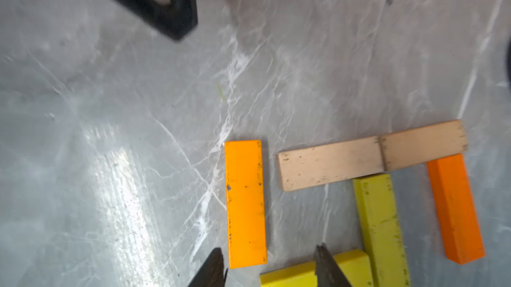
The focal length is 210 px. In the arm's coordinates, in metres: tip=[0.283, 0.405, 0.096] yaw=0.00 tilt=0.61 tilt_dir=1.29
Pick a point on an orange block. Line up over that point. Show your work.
Orange block: at (246, 203)
Going straight down, the gripper lands at: (254, 220)
Gap right in the image ~ -0.007 m
Gap up in the image ~ 0.012 m
Image right, in the arm's axes = (cos(yaw), sin(yaw)) = (cos(0.00), sin(0.00)) = (1.000, 0.000)
Image up, in the arm's axes = (-sin(yaw), cos(yaw)) = (0.000, 1.000)
Move = gap right * image right + gap up * image up = -0.007 * (1.000, 0.000) + 0.012 * (0.000, 1.000) = (-0.007, 0.012) m
New position = tip + move = (0.283, 0.405) + (-0.007, 0.012) = (0.276, 0.417) m
Distance to move = sqrt((-0.007)**2 + 0.012**2) = 0.014 m
Lined up to begin with (within 0.02 m)? 0.014 < 0.02, so yes
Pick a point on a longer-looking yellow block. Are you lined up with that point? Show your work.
Longer-looking yellow block: at (380, 232)
Going straight down, the gripper lands at: (254, 220)
Gap right in the image ~ 0.106 m
Gap up in the image ~ -0.012 m
Image right, in the arm's axes = (cos(yaw), sin(yaw)) = (cos(0.00), sin(0.00)) = (1.000, 0.000)
Image up, in the arm's axes = (-sin(yaw), cos(yaw)) = (0.000, 1.000)
Move = gap right * image right + gap up * image up = 0.106 * (1.000, 0.000) + (-0.012) * (0.000, 1.000) = (0.106, -0.012) m
New position = tip + move = (0.283, 0.405) + (0.106, -0.012) = (0.389, 0.393) m
Distance to move = sqrt(0.106**2 + (-0.012)**2) = 0.107 m
Lined up (within 0.02 m)? 0.107 >= 0.02, so no
